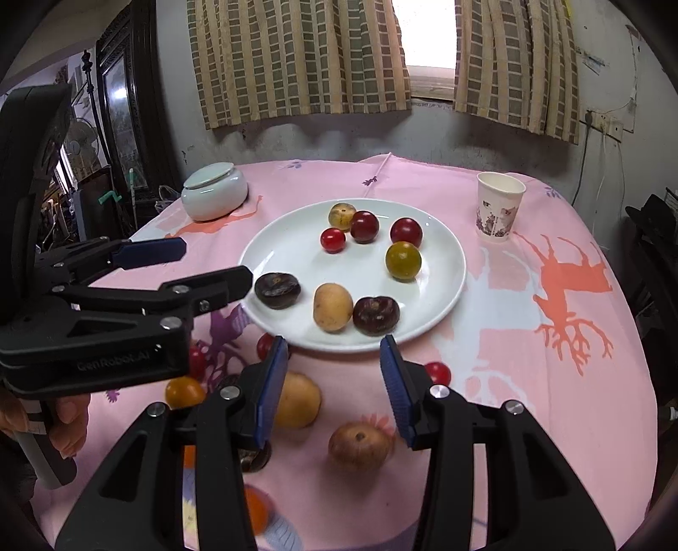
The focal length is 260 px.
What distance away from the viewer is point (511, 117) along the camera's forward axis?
539 mm

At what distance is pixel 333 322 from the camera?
21.5 cm

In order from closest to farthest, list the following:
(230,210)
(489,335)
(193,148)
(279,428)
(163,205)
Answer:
(279,428)
(489,335)
(230,210)
(163,205)
(193,148)

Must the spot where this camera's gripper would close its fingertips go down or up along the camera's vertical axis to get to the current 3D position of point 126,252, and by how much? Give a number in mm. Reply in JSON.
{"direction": "up", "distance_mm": 52}

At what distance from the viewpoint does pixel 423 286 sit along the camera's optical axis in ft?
0.880

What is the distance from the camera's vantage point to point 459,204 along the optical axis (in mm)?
381

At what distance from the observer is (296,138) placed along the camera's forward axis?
0.998 meters

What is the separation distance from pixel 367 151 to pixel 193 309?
1009 mm

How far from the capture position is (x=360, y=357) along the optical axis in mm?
222

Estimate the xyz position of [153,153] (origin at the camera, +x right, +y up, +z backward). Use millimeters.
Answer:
(-989, 666, -1038)

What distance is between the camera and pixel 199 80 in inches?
31.75

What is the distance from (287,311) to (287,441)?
0.131m

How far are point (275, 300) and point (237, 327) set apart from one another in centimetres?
5.5

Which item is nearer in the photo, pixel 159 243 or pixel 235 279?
pixel 235 279

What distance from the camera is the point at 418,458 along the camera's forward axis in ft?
0.489

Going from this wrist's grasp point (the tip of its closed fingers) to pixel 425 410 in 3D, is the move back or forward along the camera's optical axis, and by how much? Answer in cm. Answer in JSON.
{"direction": "back", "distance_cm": 6.2}

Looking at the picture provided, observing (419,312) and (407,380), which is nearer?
(407,380)

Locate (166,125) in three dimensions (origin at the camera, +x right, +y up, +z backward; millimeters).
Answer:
(-970, 869, -1073)

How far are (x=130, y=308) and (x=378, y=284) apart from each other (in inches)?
9.46

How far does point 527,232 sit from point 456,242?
164 millimetres

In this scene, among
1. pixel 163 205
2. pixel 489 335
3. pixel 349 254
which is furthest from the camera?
pixel 163 205

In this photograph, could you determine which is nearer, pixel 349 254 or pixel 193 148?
pixel 349 254

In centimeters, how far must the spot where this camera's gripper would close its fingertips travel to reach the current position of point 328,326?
8.9

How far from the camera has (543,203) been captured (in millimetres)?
365

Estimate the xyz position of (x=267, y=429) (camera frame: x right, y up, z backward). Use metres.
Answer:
(-0.021, -0.047, -0.068)

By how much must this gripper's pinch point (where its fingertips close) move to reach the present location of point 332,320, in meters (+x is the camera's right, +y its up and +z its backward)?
(-0.004, 0.000, -0.085)

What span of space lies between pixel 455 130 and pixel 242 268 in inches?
37.82
